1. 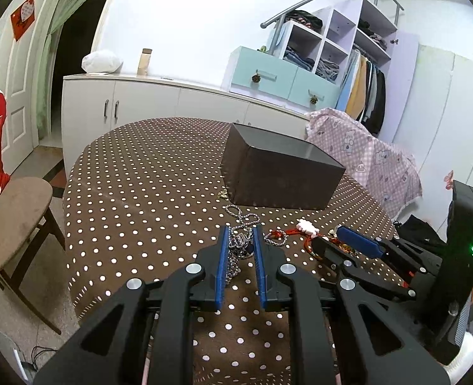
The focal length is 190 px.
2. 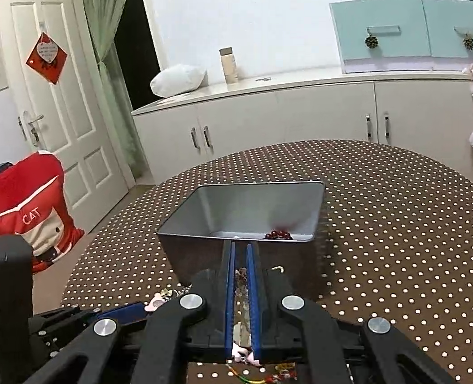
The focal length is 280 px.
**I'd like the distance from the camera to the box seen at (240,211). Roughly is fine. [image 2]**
31cm

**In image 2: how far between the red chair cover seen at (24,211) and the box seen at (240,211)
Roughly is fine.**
91cm

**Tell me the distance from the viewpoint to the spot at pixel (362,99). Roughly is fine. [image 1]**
104cm

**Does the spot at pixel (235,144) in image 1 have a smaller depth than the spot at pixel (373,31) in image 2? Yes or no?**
Yes

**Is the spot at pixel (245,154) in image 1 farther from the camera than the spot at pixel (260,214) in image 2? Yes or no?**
No

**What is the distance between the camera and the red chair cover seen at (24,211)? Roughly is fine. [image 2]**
79cm

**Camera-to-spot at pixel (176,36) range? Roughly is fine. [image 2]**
150cm

